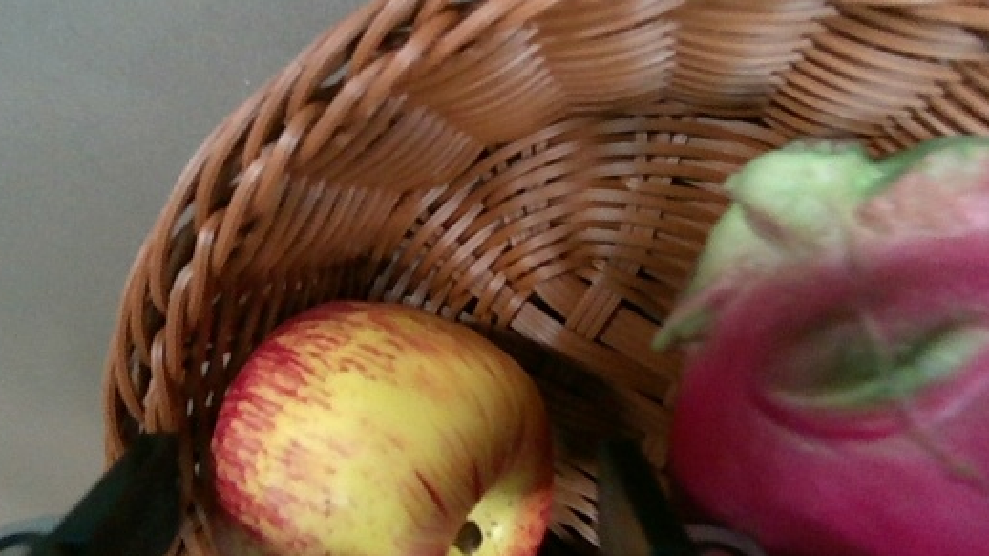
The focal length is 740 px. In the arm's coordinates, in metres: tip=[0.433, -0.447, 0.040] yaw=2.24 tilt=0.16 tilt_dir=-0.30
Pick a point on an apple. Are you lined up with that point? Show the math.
Apple: pixel (384, 446)
Going straight down, the gripper lands at: (389, 485)
Offset right in the picture ≈ 0.007 m
Offset up in the picture ≈ 0.028 m
Picture right, in the arm's axes = (cos(yaw), sin(yaw)) = (cos(2.24), sin(2.24)) = (-0.620, 0.784)
Picture up, in the arm's axes = (-sin(yaw), cos(yaw)) = (-0.784, -0.620)
Move = offset right × picture right + offset up × picture up = 0.007 × (-0.620, 0.784) + 0.028 × (-0.784, -0.620) = (-0.026, -0.012) m
Target = tip + move = (0.433, -0.447) + (-0.026, -0.012) = (0.407, -0.459) m
Length of the move = √((-0.026)² + (-0.012)²) = 0.029 m
Lined up (within 0.02 m)? 0.029 ≥ 0.02, so no
